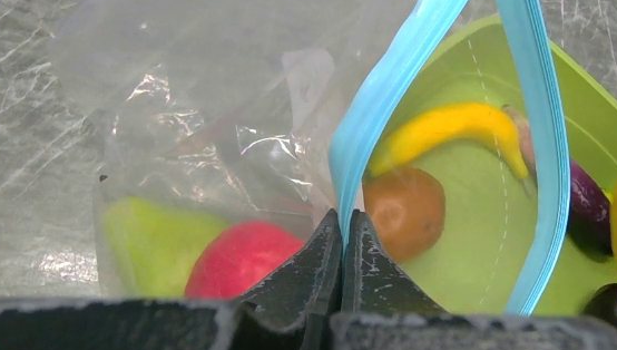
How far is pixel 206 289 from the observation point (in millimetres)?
233

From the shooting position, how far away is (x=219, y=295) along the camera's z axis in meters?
0.227

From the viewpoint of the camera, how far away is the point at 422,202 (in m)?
0.347

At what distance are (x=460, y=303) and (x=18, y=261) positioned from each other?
0.317m

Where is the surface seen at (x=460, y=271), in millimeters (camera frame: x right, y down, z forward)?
(129, 81, 395)

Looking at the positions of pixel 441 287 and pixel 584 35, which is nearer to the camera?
pixel 441 287

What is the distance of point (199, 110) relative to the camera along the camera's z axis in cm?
39.0

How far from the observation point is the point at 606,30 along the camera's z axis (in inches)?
21.37

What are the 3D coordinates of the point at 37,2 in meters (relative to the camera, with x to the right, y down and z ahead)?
(-0.203, -0.131, 0.387)

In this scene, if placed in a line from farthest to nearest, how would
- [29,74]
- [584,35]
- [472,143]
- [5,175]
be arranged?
[584,35] → [472,143] → [29,74] → [5,175]

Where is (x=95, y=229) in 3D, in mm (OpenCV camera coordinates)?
(-143, 36, 347)

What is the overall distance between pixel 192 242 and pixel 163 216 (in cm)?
2.6

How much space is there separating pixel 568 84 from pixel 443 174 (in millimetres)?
142

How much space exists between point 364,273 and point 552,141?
0.381 ft

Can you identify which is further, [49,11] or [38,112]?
[49,11]

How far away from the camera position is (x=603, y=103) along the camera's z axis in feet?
1.308

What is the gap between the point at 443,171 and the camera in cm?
42.1

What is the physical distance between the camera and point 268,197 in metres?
0.362

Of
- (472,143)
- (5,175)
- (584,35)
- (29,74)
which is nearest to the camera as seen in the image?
(5,175)

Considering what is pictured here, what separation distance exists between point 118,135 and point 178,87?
5.8 cm

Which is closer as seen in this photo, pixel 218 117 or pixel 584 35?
pixel 218 117

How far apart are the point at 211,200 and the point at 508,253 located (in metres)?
0.258

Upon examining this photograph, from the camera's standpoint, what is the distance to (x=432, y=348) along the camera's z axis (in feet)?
0.104
